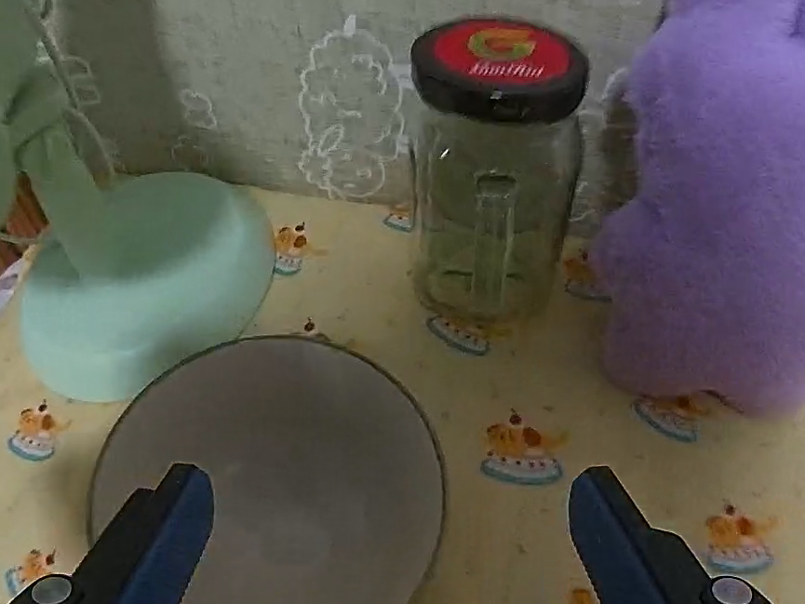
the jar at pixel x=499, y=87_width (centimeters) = 6.7
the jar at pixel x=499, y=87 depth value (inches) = 7.4
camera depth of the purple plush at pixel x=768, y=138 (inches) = 6.8
